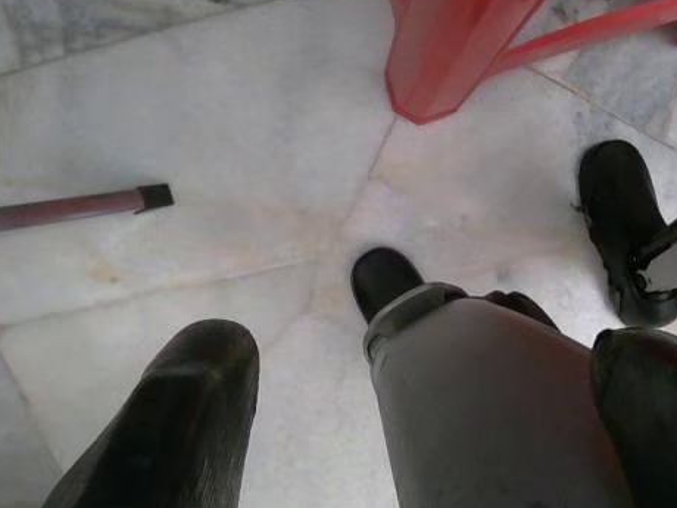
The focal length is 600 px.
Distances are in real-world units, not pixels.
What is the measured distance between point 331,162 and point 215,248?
5.75 inches

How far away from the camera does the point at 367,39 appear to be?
1.971 ft

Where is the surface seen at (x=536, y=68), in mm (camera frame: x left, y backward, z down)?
(-200, -596, -187)

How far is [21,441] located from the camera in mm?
623

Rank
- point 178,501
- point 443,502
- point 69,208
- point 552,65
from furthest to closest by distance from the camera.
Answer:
1. point 552,65
2. point 69,208
3. point 443,502
4. point 178,501

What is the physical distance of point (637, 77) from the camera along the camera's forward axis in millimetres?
595

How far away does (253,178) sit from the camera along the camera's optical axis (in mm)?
609

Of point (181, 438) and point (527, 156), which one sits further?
point (527, 156)

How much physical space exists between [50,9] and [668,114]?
625 millimetres

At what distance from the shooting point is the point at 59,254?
616mm

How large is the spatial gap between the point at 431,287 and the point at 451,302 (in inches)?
0.50

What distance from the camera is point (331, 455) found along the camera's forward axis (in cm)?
61.6

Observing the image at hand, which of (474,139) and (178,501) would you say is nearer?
(178,501)

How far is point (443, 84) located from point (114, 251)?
0.364 metres

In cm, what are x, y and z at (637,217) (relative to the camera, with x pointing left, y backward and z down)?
(-29.2, -56.3, -3.6)

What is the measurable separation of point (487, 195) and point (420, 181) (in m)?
0.071

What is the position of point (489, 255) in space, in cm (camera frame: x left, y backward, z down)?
(-15.7, -60.8, 0.2)

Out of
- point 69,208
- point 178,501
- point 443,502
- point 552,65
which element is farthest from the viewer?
point 552,65

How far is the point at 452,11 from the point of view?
369 mm

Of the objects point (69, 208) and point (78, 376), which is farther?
point (78, 376)

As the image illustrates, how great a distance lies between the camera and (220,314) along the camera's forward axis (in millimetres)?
614

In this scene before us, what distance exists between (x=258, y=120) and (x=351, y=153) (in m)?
0.098

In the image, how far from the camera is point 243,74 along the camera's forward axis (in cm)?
60.6
